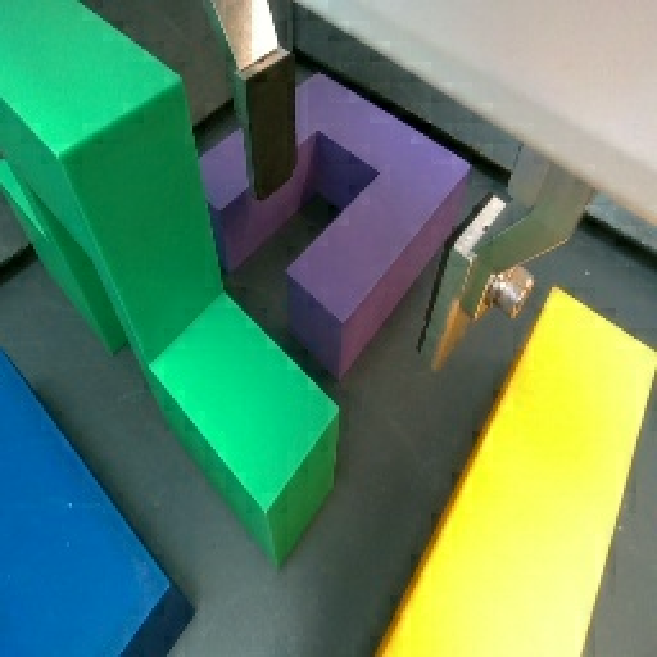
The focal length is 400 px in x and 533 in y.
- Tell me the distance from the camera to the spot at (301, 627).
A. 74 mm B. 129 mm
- B
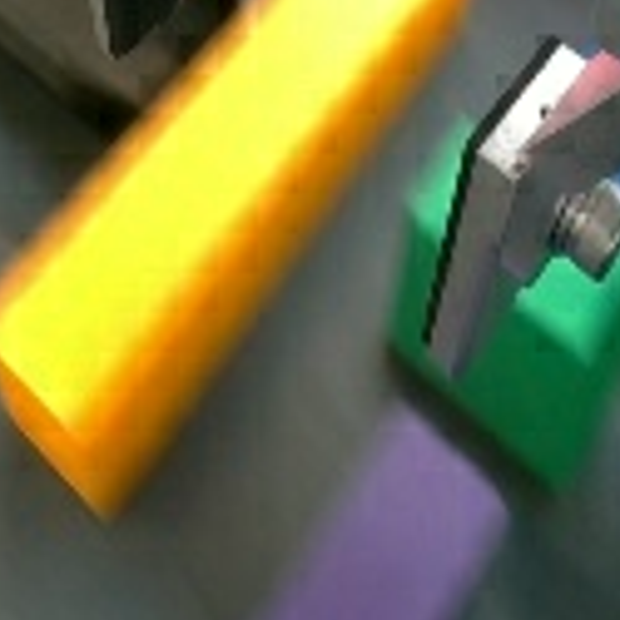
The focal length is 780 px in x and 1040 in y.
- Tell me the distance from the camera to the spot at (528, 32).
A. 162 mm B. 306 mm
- B
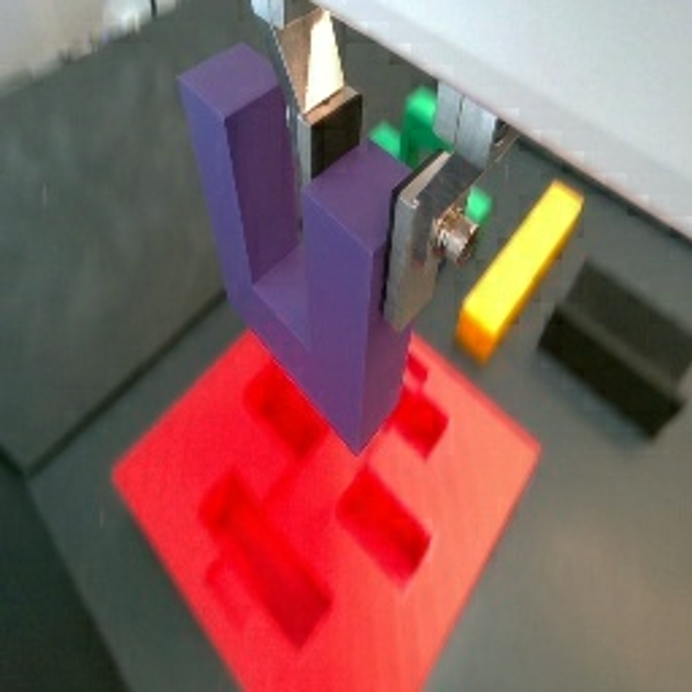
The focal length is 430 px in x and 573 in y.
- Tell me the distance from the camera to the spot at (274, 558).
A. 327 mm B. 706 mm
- A
